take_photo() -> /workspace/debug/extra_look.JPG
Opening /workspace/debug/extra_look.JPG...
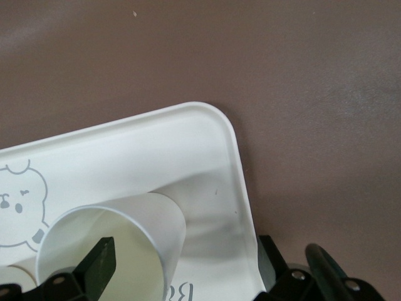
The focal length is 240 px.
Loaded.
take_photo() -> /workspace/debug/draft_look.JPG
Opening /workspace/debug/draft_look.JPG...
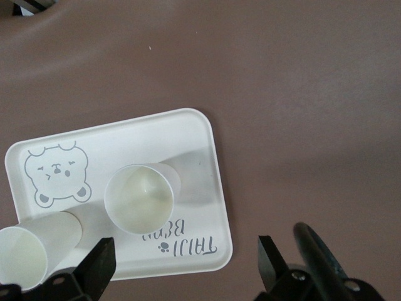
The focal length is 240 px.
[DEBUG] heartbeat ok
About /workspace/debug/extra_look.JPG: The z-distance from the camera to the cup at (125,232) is twenty-one centimetres.
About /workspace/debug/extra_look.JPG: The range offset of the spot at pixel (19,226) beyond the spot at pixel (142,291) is seven centimetres.
